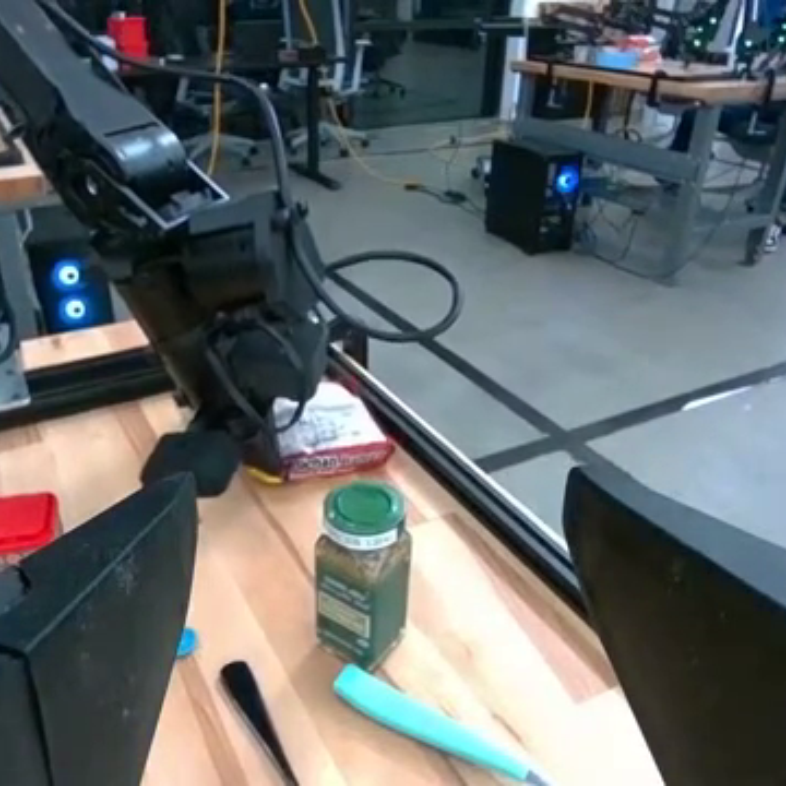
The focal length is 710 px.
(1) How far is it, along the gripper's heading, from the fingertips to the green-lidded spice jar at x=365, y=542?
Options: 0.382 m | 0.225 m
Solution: 0.225 m
